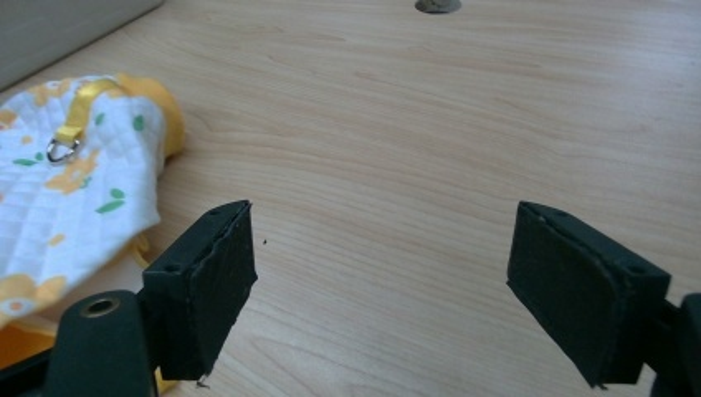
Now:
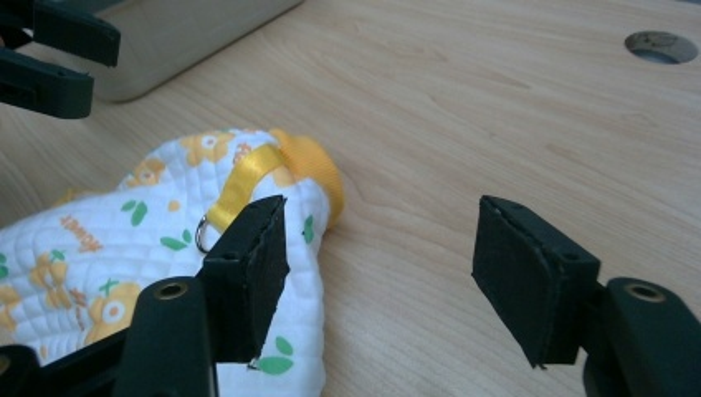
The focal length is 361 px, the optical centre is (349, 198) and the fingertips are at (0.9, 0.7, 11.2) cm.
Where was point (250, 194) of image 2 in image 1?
[90, 110]
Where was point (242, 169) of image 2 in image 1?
[82, 96]
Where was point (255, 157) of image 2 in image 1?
[93, 86]
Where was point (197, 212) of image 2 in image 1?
[48, 138]
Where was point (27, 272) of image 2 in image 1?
out of view
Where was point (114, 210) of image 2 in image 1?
out of view
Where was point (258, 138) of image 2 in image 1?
[99, 76]
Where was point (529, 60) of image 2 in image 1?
[346, 23]
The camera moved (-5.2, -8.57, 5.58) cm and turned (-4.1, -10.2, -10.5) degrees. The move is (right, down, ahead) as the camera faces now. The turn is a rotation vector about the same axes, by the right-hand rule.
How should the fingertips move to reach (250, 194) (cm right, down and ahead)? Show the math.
In image 1: (90, 110)
Lens distortion: small
Corrected for the turn = (90, 110) rotated by (4.1, 10.2, 10.5) degrees = (192, 55)
Parallax in y = 55 - 194 = -139 px
Pixels from centre = 55 - 198 = -143 px
Depth = (focal length * move down - pixels from centre * move ahead) / parallax = (361 * (-8.57) - (-143) * 5.58) / (-139) = (-3093.77 - (-797.94)) / (-139) = -2295.83 / (-139) = 16.5 cm
Right of the camera = (x - centre x) * depth / focal length = (250 - 349) * 16.5 / 361 = -4.5 cm
Down from the camera = (y - centre y) * depth / focal length = (194 - 198) * 16.5 / 361 = -0.2 cm
From the fingertips = (right, down, depth) - fingertips = (-4.5, -0.2, 16.5) - (0.9, 0.7, 11.2) = (-5.4, -0.9, 5.3) cm
If I closed now, would that point be between the fingertips? no
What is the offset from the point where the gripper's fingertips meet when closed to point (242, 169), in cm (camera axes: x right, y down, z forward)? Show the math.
In image 1: (82, 96)
Lens distortion: small
Corrected for the turn = (82, 96) rotated by (4.1, 10.2, 10.5) degrees = (188, 41)
Parallax in y = 41 - 169 = -128 px
Pixels from centre = 41 - 198 = -157 px
Depth = (focal length * move down - pixels from centre * move ahead) / parallax = (361 * (-8.57) - (-157) * 5.58) / (-128) = (-3093.77 - (-876.06)) / (-128) = -2217.71 / (-128) = 17.3 cm
Right of the camera = (x - centre x) * depth / focal length = (242 - 349) * 17.3 / 361 = -5.1 cm
Down from the camera = (y - centre y) * depth / focal length = (169 - 198) * 17.3 / 361 = -1.4 cm
From the fingertips = (right, down, depth) - fingertips = (-5.1, -1.4, 17.3) - (0.9, 0.7, 11.2) = (-6.0, -2.1, 6.1) cm
If I closed now, would that point be between the fingertips? no
